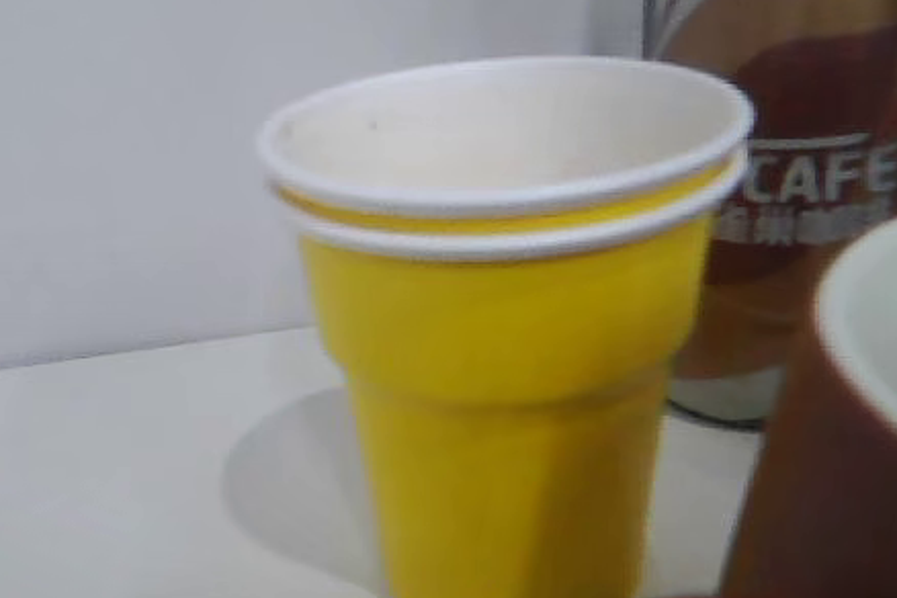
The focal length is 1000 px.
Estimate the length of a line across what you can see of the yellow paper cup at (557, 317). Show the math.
Actual size ≈ 9.5 cm
Endpoints: (487, 62), (632, 590)
Size in pixels = √((632 − 487)² + (590 − 62)²) = 548 px
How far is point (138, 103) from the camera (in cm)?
25.5
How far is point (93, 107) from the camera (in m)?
0.25
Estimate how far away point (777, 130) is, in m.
0.19
